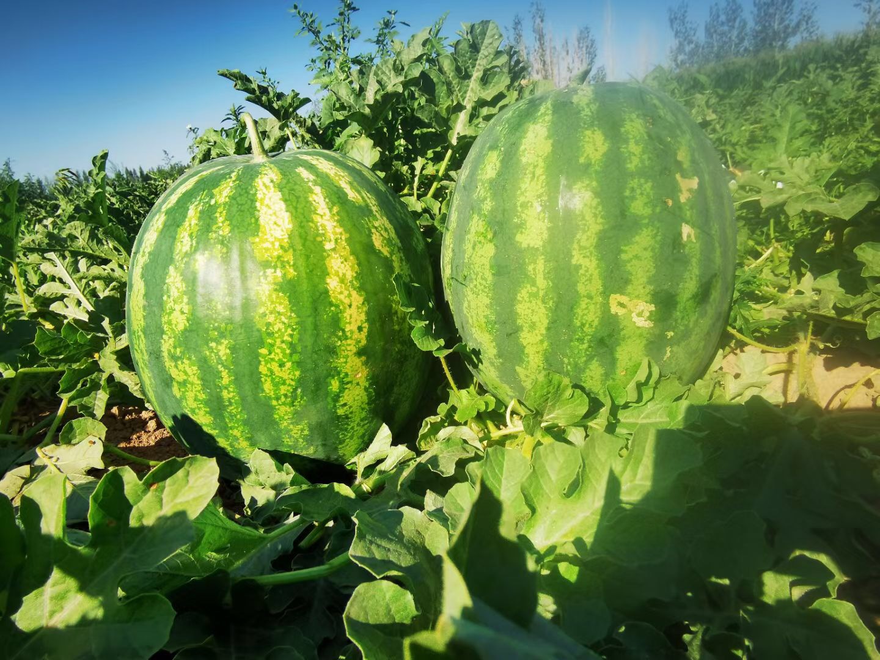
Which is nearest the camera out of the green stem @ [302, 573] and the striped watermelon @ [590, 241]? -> The green stem
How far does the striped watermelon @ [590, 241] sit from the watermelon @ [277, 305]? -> 27.1 cm
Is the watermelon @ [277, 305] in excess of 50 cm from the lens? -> Yes
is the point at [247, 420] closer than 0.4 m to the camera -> No
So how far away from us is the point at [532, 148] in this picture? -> 64.0 cm
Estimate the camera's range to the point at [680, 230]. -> 61.7 cm
